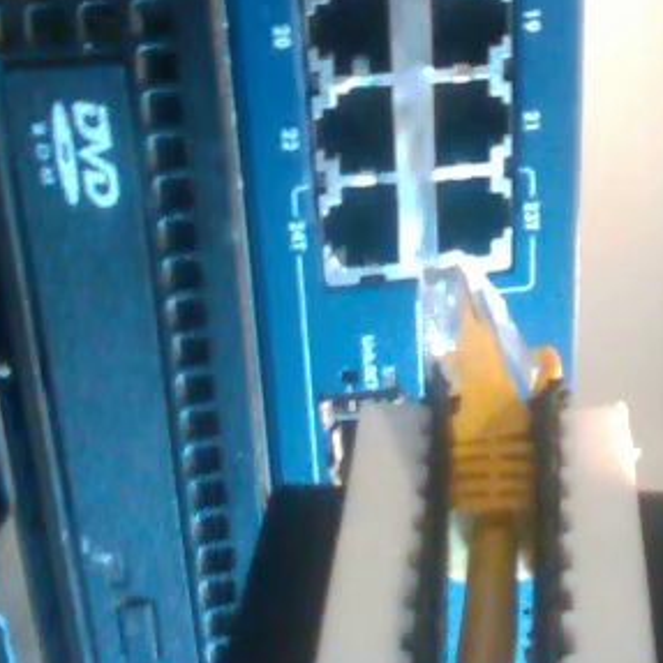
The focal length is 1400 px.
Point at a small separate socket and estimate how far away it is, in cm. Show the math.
Position in the image: (359, 123)
Edges: (356, 88), (356, 172)
Size in the image = 172 - 88 = 84 px
Real size ≈ 1.1 cm
Depth = focal length × real size / size in the image = 1400 × 1.1 / 84 = 18.3 cm
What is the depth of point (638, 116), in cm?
258.7
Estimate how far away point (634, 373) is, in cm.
279.8
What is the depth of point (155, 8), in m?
0.161
